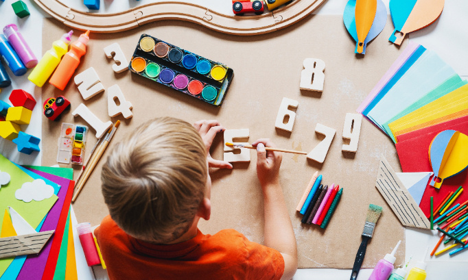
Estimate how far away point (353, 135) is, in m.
1.075
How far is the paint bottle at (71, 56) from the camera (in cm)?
114.5
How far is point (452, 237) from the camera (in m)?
1.027
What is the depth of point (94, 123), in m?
1.141
